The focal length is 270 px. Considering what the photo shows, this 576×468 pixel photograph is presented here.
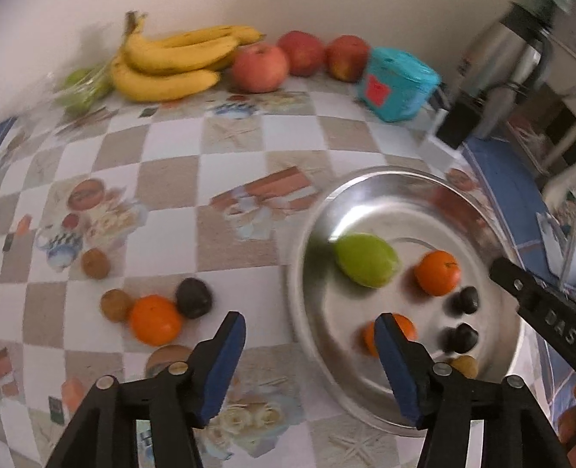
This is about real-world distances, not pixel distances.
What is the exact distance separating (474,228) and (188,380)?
0.928 ft

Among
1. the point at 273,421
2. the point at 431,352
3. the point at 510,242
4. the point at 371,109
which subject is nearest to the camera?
the point at 273,421

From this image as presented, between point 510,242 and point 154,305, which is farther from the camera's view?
point 510,242

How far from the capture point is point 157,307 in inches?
6.16

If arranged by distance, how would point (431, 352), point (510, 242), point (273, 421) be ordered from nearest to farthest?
point (273, 421) → point (431, 352) → point (510, 242)

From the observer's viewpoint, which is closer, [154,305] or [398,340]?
[398,340]

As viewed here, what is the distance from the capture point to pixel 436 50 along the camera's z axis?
37.4cm

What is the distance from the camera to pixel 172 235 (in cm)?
21.1

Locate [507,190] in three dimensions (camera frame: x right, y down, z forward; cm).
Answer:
(33.6, -7.3, 30.3)

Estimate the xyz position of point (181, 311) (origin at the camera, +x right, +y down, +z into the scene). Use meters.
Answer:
(-0.075, 0.053, 0.168)

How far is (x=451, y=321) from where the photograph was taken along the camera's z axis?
200 millimetres

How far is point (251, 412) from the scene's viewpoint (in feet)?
0.51

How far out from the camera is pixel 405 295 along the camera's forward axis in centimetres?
20.8

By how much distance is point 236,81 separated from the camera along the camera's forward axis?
30.1 centimetres

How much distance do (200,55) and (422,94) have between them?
28.6 cm

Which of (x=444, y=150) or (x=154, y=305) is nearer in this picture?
(x=154, y=305)

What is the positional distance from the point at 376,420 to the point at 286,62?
1.244 ft

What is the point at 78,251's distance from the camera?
0.631ft

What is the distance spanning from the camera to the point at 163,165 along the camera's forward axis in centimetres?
24.3

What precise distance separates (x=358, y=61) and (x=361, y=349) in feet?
1.23

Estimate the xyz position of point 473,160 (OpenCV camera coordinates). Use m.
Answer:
(0.275, -0.115, 0.318)

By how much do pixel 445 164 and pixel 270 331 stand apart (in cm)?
28.2

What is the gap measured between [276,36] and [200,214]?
345 mm
